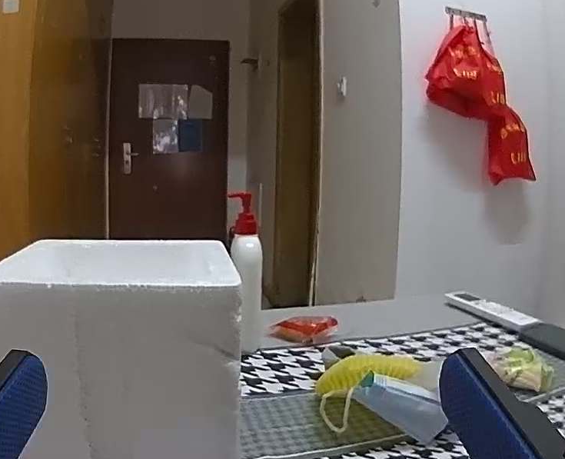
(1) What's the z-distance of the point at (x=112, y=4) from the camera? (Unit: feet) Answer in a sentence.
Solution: The point at (x=112, y=4) appears at a camera distance of 11.7 ft.
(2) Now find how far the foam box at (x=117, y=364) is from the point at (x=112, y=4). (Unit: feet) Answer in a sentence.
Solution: The direct distance between the point at (x=112, y=4) and the foam box at (x=117, y=364) works out to 13.4 ft.
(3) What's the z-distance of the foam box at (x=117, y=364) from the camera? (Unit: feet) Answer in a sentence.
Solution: The camera sees the foam box at (x=117, y=364) at a depth of 0.9 ft.
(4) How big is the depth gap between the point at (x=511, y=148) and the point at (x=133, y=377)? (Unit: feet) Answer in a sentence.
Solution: The distance from the camera to the point at (x=511, y=148) exceeds that to the point at (x=133, y=377) by 4.4 ft.
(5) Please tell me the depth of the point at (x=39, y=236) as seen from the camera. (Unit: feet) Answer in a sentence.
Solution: The camera sees the point at (x=39, y=236) at a depth of 5.2 ft.
